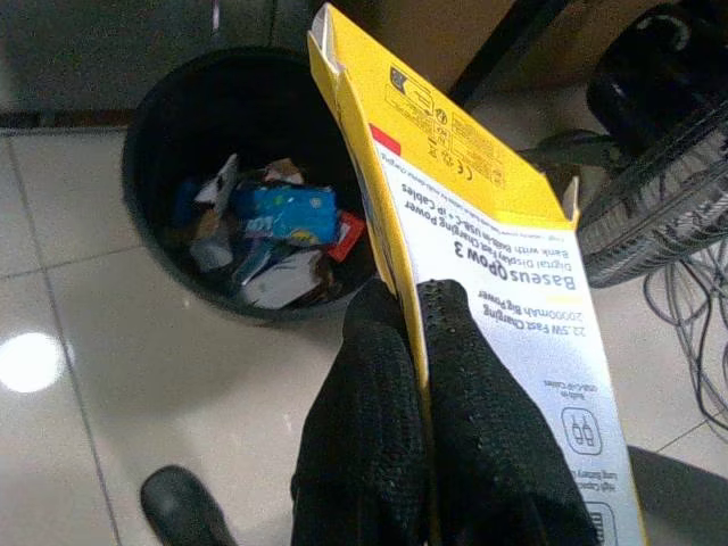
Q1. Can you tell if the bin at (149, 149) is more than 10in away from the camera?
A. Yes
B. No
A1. A

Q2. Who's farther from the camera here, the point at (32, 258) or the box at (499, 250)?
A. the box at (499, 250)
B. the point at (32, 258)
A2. B

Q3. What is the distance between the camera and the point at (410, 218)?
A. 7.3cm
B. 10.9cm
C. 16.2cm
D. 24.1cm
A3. B

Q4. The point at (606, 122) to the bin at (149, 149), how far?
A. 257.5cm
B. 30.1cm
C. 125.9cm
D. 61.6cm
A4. D

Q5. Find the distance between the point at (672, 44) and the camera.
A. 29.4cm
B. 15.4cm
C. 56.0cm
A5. C

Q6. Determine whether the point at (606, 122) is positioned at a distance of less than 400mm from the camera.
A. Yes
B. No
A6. B

